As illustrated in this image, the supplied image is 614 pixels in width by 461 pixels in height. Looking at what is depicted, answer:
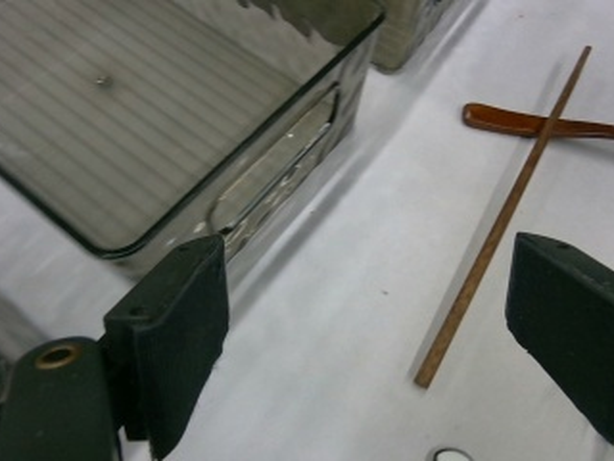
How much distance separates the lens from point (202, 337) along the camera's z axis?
8.5 cm

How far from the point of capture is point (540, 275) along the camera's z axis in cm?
8.4

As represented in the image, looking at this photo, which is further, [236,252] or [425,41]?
[425,41]

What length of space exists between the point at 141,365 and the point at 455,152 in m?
0.22

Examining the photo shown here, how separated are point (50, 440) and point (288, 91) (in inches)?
9.14

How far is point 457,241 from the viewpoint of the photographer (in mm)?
220

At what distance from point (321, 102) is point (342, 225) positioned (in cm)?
6.6

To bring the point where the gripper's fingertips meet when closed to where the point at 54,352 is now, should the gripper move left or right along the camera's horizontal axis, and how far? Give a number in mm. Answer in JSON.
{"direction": "left", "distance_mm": 57}

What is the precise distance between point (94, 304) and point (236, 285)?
0.212ft

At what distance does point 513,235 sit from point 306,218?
115 mm

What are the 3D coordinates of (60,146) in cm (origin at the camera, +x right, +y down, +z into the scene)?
(-13.1, -4.5, 23.0)

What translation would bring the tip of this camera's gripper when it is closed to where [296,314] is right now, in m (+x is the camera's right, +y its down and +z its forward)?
(-0.022, 0.032, 0.088)

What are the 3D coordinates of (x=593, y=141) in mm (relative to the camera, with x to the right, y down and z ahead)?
(184, -57, 254)

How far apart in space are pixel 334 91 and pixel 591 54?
0.748 ft

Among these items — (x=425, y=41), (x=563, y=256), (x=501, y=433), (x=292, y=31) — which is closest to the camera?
(x=563, y=256)

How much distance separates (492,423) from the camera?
0.18 metres

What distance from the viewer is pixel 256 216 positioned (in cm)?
19.7

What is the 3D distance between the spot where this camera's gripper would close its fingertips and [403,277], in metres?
0.10

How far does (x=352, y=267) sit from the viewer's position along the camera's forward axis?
0.21m

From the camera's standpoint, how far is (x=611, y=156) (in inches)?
9.80

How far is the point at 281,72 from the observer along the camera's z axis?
261 millimetres

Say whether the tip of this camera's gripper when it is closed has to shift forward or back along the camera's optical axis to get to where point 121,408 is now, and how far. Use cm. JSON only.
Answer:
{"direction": "back", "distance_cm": 4.4}

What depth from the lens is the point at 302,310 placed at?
201 mm

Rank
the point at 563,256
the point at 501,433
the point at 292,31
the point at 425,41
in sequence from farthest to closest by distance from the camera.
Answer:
1. the point at 425,41
2. the point at 292,31
3. the point at 501,433
4. the point at 563,256

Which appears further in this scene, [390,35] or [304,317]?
[390,35]

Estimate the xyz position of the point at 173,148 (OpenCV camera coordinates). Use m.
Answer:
(-0.073, -0.045, 0.233)

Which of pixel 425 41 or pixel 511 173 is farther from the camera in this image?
pixel 425 41
